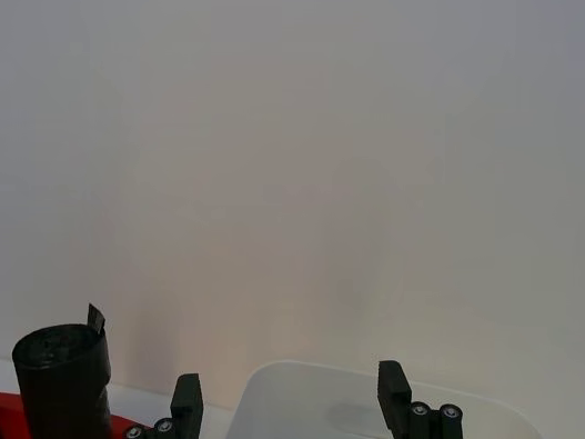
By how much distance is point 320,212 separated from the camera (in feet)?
1.034

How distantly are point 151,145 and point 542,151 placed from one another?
0.259 meters

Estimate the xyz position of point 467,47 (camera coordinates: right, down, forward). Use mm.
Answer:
(100, -99, 256)

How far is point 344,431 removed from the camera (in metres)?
0.328

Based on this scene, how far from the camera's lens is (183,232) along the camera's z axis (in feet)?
1.120

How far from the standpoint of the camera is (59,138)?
0.327 metres

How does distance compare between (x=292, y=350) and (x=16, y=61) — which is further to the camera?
(x=292, y=350)

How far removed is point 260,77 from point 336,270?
0.488 ft

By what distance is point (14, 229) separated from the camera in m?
0.370

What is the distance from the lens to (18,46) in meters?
0.304

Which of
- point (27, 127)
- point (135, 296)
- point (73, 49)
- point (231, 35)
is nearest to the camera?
point (231, 35)

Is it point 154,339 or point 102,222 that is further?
point 154,339

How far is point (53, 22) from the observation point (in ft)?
0.962

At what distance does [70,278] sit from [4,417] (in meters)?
0.121

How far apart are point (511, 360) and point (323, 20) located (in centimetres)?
28.3

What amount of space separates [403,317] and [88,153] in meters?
0.272

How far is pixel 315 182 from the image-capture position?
30.6 centimetres

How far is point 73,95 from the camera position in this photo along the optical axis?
0.311 meters

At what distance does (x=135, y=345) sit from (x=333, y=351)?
0.185 metres

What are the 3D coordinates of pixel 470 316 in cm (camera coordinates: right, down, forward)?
(13.3, 7.3, 32.8)

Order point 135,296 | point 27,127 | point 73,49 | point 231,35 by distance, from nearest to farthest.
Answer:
point 231,35 < point 73,49 < point 27,127 < point 135,296

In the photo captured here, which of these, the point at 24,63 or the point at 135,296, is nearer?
the point at 24,63

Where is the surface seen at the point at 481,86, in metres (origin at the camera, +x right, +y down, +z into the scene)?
(0.111, -0.078, 0.263)
